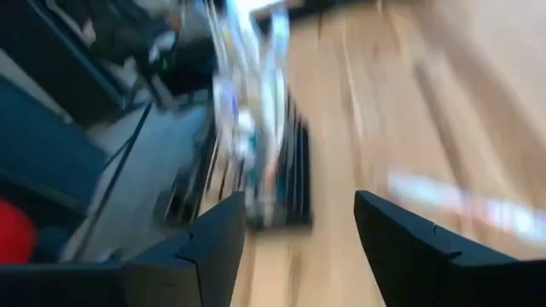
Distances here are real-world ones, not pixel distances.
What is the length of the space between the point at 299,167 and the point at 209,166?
163 mm

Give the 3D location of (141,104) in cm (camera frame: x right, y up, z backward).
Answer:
(-125.3, 44.2, -249.6)

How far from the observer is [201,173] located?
42.5 centimetres

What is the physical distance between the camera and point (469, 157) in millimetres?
286

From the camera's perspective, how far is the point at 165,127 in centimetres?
211.3

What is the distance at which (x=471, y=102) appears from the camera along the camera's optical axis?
0.322 metres

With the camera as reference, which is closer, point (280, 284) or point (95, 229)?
point (280, 284)

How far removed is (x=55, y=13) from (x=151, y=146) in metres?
1.232

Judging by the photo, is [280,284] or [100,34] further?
[100,34]

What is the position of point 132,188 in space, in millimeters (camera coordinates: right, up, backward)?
(-976, -240, -1830)

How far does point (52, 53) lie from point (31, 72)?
0.937ft

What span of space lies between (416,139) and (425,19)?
0.802 ft

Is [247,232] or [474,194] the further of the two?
[247,232]

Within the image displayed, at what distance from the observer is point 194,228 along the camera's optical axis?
7.3cm

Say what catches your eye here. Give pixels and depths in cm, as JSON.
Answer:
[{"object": "station", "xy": [265, 170], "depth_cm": 24.1}]

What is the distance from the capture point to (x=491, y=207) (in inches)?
9.89

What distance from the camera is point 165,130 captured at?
209.0cm

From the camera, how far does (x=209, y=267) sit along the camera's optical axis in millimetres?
64
